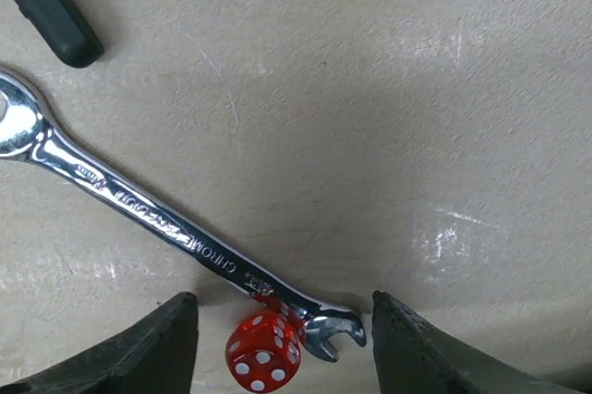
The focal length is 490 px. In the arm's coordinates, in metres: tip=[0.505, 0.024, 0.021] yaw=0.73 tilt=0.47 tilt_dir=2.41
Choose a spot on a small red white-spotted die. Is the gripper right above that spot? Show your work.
Small red white-spotted die: pixel (264, 356)
Spot straight below the gripper: (285, 304)
Gap right in the image ≈ -0.006 m
Gap up in the image ≈ -0.011 m
Image right, in the arm's axes = (cos(yaw), sin(yaw)) = (cos(0.73), sin(0.73)) = (0.745, 0.667)
Image up, in the arm's axes = (-sin(yaw), cos(yaw)) = (-0.667, 0.745)
Move = gap right × image right + gap up × image up = -0.006 × (0.745, 0.667) + (-0.011) × (-0.667, 0.745) = (0.003, -0.012) m
Target = tip + move = (0.505, 0.024) + (0.003, -0.012) = (0.508, 0.012) m
Distance to move = √(0.003² + (-0.012)²) = 0.012 m
Lined up (within 0.02 m)? 0.012 < 0.02, so yes
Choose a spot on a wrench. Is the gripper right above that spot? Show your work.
Wrench: pixel (24, 138)
Spot straight below the gripper: (285, 304)
Gap right in the image ≈ -0.071 m
Gap up in the image ≈ 0.051 m
Image right, in the arm's axes = (cos(yaw), sin(yaw)) = (cos(0.73), sin(0.73)) = (0.745, 0.667)
Image up, in the arm's axes = (-sin(yaw), cos(yaw)) = (-0.667, 0.745)
Move = gap right × image right + gap up × image up = -0.071 × (0.745, 0.667) + 0.051 × (-0.667, 0.745) = (-0.087, -0.009) m
Target = tip + move = (0.505, 0.024) + (-0.087, -0.009) = (0.418, 0.015) m
Distance to move = √((-0.087)² + (-0.009)²) = 0.087 m
Lined up (within 0.02 m)? 0.087 ≥ 0.02, so no
